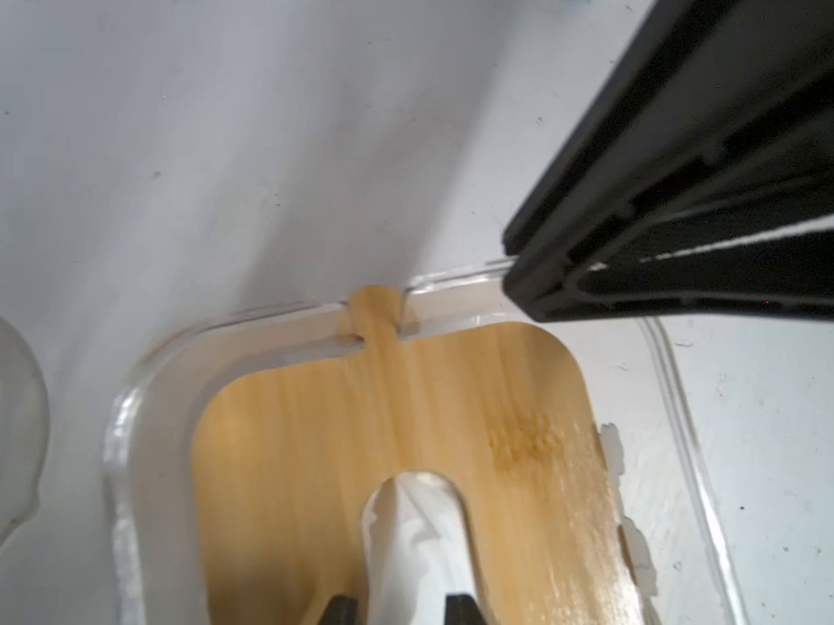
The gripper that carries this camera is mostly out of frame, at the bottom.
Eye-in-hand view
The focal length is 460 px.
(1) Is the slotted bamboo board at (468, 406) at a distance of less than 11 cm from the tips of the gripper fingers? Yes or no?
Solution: Yes
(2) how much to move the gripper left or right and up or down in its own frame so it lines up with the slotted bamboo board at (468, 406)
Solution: Right: 1.7 cm, up: 2.4 cm
